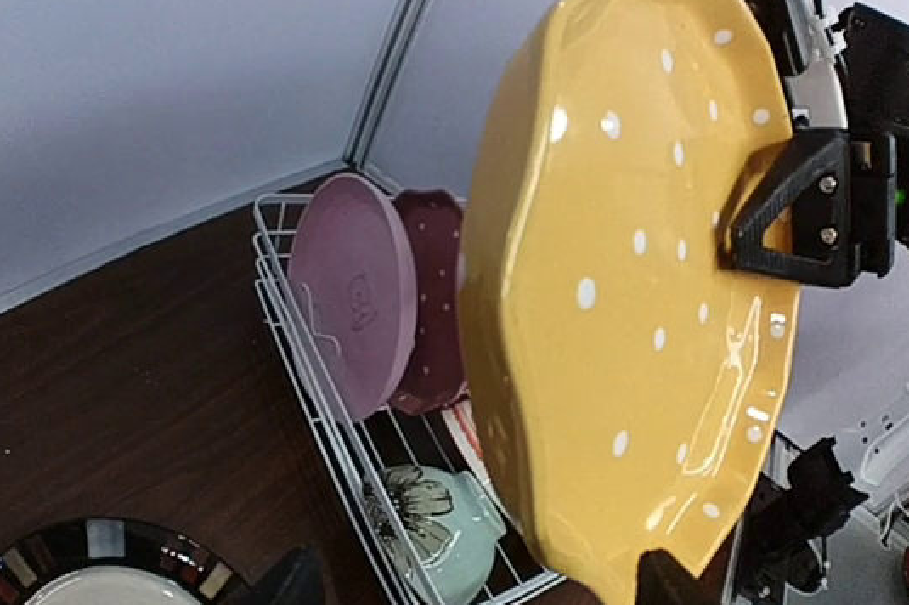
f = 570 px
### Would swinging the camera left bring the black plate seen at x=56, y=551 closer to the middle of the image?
Yes.

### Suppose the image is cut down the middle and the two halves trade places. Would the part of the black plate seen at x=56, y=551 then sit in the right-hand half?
Yes.

